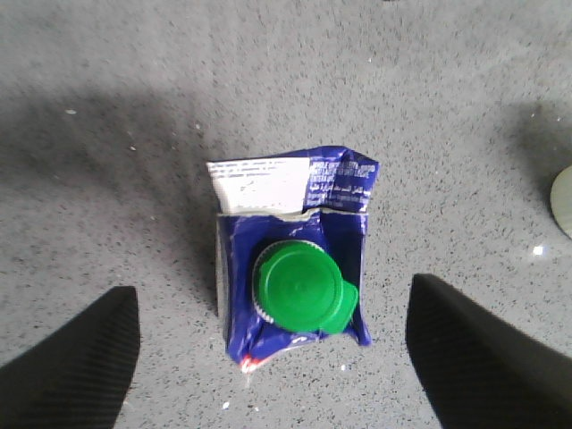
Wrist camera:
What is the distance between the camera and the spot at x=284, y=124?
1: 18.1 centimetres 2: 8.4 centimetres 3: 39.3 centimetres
3
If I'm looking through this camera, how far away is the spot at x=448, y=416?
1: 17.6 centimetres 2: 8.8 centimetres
2
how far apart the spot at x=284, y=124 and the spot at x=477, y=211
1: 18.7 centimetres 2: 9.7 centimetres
1
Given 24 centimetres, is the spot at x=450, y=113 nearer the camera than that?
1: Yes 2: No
2
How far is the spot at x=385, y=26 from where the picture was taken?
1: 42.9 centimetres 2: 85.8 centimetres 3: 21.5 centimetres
1
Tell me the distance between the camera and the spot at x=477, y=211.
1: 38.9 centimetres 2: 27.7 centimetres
1
